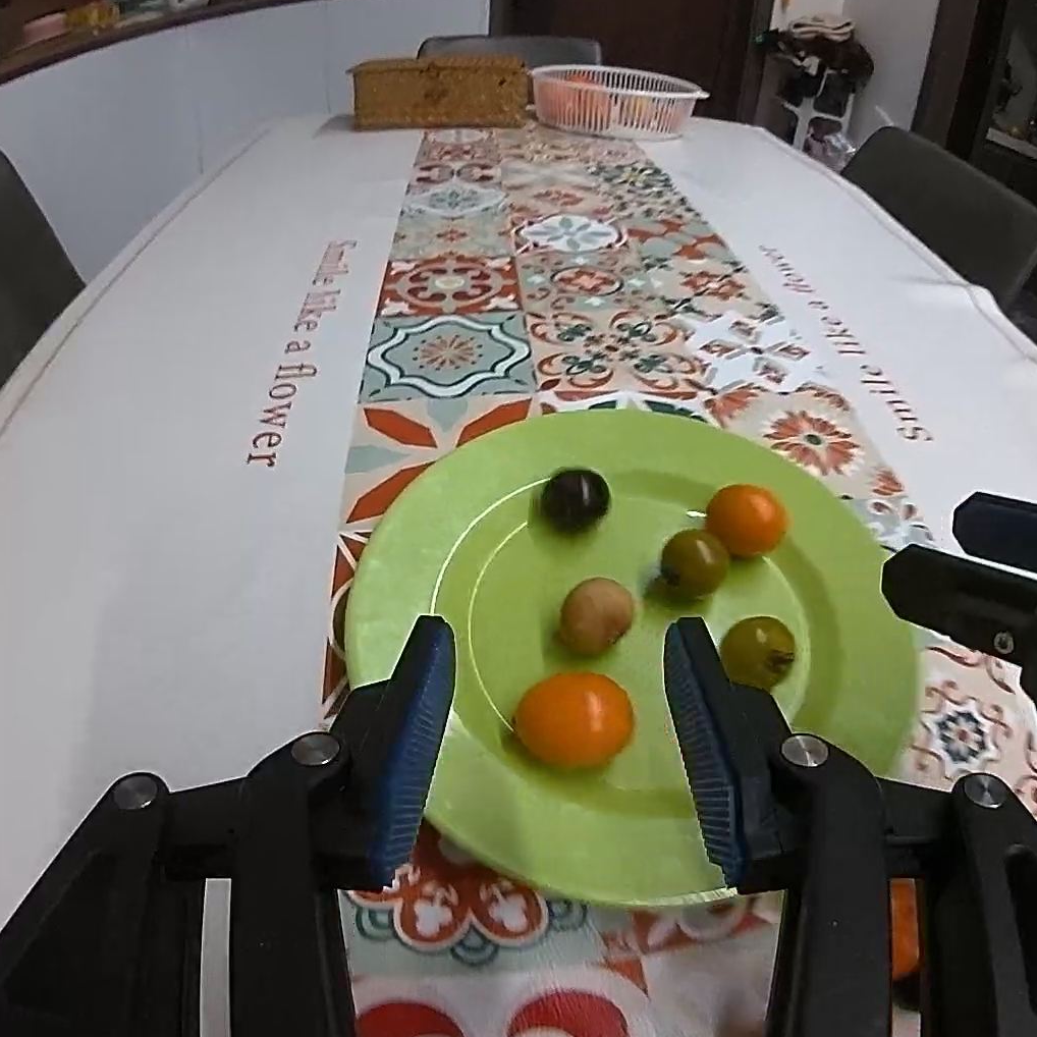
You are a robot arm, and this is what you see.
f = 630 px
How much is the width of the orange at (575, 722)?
3.7 centimetres

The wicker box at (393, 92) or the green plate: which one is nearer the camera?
the green plate

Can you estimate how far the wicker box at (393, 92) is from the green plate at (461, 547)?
78.2 centimetres

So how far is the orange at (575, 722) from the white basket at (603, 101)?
84.4 centimetres

